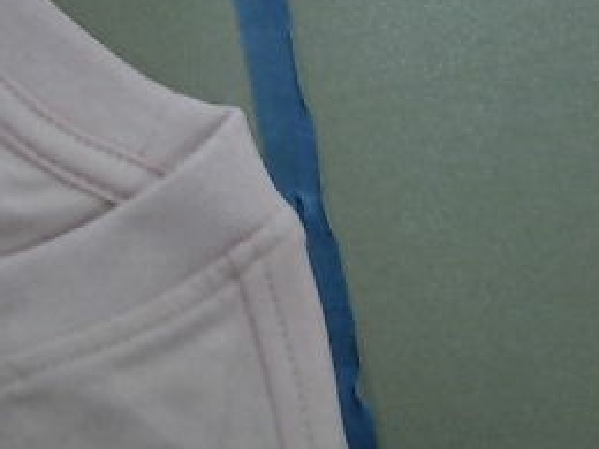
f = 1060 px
the surface at <79, 24> distance from viewpoint - 19.0 cm.
real distance the surface at <79, 24> to the surface at <95, 436> - 7.3 cm.
the surface at <411, 180> z distance from camera - 18.6 cm.
the surface at <95, 436> distance to camera - 16.9 cm.
the surface at <249, 272> distance from lens - 17.6 cm.
Euclidean the surface at <411, 180>–the surface at <116, 302> - 5.5 cm.
the surface at <116, 302> z-depth - 17.4 cm.
viewer distance to the surface at <137, 196> - 17.8 cm.
